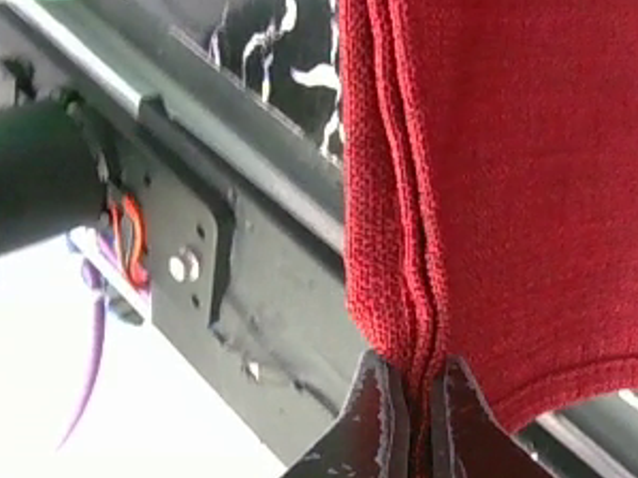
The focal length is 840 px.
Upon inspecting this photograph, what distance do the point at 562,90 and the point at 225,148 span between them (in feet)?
0.656

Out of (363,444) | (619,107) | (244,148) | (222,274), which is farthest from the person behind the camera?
(222,274)

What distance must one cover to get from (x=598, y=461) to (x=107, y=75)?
27.3 centimetres

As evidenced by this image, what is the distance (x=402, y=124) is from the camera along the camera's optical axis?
13.0cm

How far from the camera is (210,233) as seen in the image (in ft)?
1.161

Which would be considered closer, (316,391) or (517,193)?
(517,193)

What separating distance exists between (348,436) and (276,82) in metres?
0.215

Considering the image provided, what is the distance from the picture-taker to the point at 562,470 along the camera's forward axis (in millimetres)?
256

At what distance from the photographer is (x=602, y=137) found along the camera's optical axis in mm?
169

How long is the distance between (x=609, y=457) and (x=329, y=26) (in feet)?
0.521

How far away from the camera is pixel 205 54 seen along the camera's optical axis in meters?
0.328

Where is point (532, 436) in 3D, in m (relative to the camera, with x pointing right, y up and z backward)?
(0.069, -0.064, -0.262)

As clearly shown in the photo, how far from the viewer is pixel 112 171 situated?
1.275 ft

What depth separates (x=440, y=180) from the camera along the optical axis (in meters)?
0.138

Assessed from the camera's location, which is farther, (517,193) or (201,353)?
(201,353)

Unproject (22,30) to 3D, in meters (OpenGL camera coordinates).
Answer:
(-0.142, 0.101, -0.429)

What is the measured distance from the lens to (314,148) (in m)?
0.296

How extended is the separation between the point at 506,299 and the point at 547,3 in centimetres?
5.7

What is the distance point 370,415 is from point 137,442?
44.1 cm

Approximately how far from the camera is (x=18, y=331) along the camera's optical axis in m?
0.631

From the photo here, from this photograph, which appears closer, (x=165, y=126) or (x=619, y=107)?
(x=619, y=107)

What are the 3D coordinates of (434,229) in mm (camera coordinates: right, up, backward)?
(18, 1, -129)

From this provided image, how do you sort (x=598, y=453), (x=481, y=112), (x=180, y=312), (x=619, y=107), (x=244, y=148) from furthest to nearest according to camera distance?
1. (x=180, y=312)
2. (x=244, y=148)
3. (x=598, y=453)
4. (x=619, y=107)
5. (x=481, y=112)
